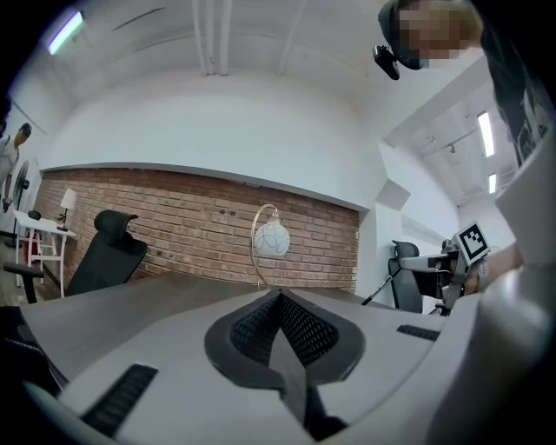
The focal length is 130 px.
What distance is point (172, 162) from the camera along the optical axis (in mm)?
697

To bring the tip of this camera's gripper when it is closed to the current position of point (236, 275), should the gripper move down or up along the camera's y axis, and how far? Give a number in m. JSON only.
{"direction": "down", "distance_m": 0.290}

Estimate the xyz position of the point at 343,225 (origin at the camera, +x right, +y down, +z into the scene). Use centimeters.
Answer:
(56.4, 3.1, 106.3)

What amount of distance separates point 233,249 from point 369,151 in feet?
4.858

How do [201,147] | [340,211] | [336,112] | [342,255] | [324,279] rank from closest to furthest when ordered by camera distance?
[201,147] < [324,279] < [342,255] < [340,211] < [336,112]

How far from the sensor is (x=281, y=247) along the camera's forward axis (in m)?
0.448

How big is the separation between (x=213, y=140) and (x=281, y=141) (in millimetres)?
512

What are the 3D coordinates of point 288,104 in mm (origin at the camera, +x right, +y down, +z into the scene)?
(105, -1175, 1050)

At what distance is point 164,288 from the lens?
42.1 centimetres

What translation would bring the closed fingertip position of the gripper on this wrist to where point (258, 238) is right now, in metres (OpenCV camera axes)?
(-0.078, 0.006, 0.347)

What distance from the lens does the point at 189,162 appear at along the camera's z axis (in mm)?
726

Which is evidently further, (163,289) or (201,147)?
(201,147)

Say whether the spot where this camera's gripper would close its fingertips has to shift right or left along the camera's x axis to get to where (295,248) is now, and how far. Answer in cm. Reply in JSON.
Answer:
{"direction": "right", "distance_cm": 11.7}

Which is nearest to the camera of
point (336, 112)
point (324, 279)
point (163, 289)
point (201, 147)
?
point (163, 289)

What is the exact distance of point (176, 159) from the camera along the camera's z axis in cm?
70.8

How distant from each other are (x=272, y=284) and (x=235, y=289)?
27.5 centimetres

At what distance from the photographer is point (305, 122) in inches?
40.71

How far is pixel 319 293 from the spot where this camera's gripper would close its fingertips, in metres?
0.810

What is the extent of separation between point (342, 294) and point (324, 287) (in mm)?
168

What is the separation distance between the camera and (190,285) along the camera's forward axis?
1.773ft

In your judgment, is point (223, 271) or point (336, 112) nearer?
point (223, 271)

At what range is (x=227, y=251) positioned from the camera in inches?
31.73

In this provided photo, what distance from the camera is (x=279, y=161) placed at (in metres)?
0.878

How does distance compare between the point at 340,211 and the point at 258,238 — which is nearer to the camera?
the point at 258,238

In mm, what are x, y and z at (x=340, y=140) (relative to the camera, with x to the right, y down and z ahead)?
(619, -808, 1101)

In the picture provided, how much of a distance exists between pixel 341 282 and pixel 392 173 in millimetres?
1017

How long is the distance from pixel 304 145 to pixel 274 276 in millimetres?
1028
